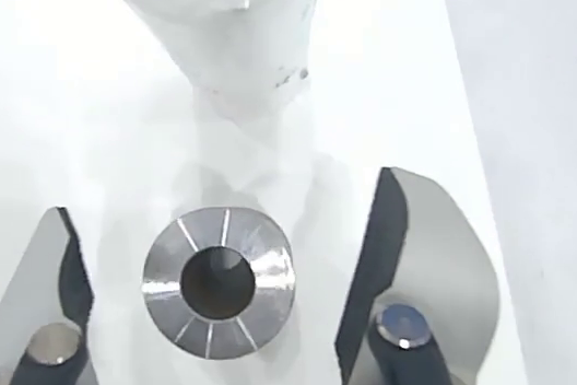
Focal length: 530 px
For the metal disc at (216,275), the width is 3.7 cm.
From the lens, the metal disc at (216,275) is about 13.1 cm away.
